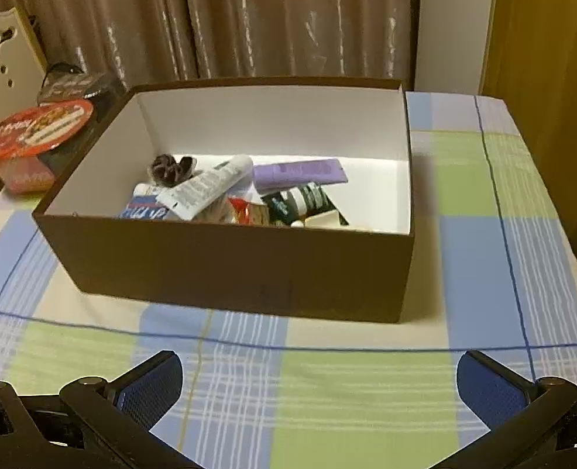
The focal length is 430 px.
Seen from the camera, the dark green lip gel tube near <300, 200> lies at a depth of 46.6 cm.
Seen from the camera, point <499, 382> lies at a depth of 9.6 cm.
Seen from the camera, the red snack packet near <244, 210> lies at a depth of 44.7 cm.
